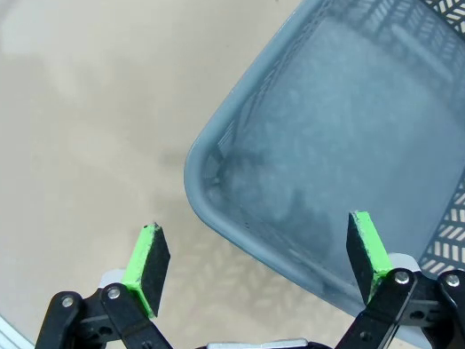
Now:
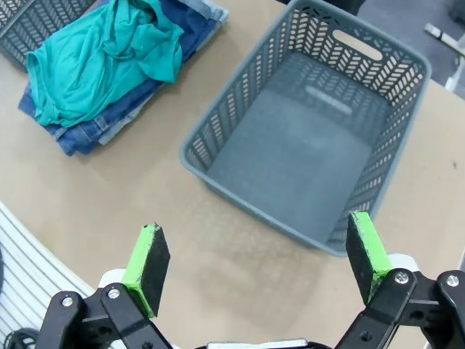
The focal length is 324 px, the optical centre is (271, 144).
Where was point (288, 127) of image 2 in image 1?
[366, 89]
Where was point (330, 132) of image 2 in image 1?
[425, 107]
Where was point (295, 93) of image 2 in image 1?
[376, 33]
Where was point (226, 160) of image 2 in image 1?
[258, 140]
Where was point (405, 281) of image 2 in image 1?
on the gripper
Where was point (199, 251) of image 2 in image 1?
[201, 301]
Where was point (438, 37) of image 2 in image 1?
out of view
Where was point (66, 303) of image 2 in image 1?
on the gripper
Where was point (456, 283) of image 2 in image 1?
on the gripper
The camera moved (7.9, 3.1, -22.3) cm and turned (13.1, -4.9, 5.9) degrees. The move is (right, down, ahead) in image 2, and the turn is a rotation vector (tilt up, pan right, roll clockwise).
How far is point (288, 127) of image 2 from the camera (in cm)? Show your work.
In image 1: (366, 89)
Lens distortion: small
Corrected for the turn = (366, 89) rotated by (-13.1, 4.9, -5.9) degrees = (393, 152)
Shift in x = 393 - 288 = 105 px
Pixels from centre = 393 - 271 = 122 px
Depth = (focal length * move right - pixels from centre * move ahead) / shift = (324 * 7.9 - 122 * (-22.3)) / 105 = (2559.6 - (-2720.6)) / 105 = 5280.2 / 105 = 50.3 cm
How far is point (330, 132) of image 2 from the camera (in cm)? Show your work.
In image 1: (425, 107)
Lens distortion: too large to triangulate
Depth by eye: about 49.9 cm
